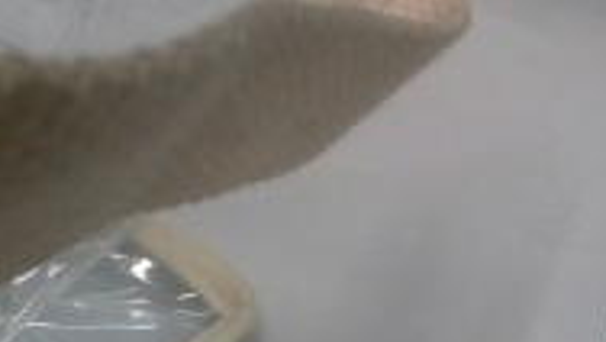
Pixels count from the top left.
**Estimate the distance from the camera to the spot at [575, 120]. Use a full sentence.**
The distance from the camera to the spot at [575, 120] is 0.283 m.

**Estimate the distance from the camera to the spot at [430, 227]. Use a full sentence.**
The distance from the camera to the spot at [430, 227] is 0.224 m.

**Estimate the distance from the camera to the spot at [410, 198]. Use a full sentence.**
The distance from the camera to the spot at [410, 198] is 0.231 m.

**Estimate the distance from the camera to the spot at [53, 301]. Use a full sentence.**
The distance from the camera to the spot at [53, 301] is 0.167 m.

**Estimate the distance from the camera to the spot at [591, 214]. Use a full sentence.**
The distance from the camera to the spot at [591, 214] is 0.244 m.

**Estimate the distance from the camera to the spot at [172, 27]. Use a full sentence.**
The distance from the camera to the spot at [172, 27] is 0.279 m.

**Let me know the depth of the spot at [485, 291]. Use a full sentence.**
Measured from the camera, the spot at [485, 291] is 0.208 m away.

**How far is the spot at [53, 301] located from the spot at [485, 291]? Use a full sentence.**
The 3D distance between the spot at [53, 301] and the spot at [485, 291] comes to 0.121 m.

